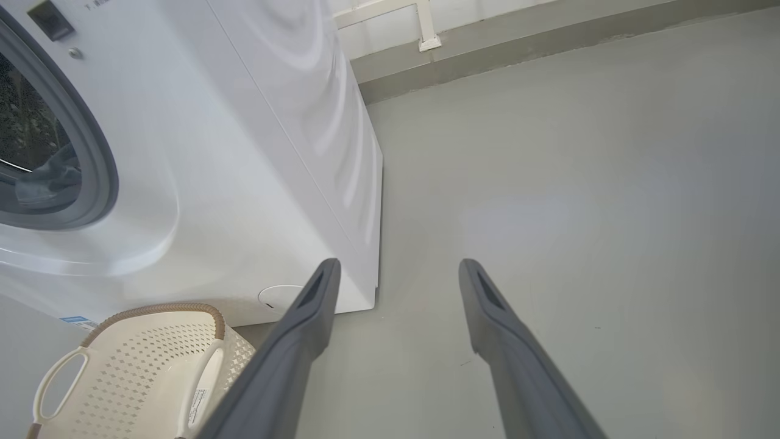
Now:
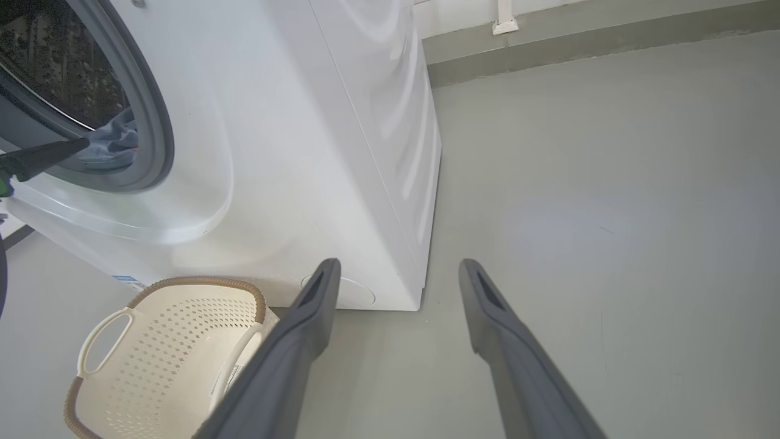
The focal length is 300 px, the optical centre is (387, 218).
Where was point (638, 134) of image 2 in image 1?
[548, 130]
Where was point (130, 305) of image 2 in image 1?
[84, 344]
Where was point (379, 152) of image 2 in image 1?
[315, 166]
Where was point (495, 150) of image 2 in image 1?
[431, 155]
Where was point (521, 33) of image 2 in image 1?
[444, 49]
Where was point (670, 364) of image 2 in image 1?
[585, 319]
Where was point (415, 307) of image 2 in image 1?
[370, 306]
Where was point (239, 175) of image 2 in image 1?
[184, 200]
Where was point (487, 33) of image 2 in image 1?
[415, 50]
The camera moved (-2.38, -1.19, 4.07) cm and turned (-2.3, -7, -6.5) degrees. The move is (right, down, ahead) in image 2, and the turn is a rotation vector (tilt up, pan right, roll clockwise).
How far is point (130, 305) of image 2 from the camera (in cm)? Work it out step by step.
In image 1: (84, 344)
Lens distortion: too large to triangulate
Estimated depth ~ 45.3 cm
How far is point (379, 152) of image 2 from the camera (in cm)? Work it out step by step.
In image 1: (315, 166)
Lens distortion: small
Corrected for the turn = (315, 166) rotated by (2.3, 7, 6.5) degrees = (359, 149)
Shift in x = 359 - 379 = -20 px
Pixels from centre = 359 - 387 = -28 px
Depth = (focal length * move right - pixels from centre * move ahead) / shift = (300 * (-2.38) - (-28) * 4.07) / (-20) = (-714 - (-113.96)) / (-20) = -600.04 / (-20) = 30.0 cm
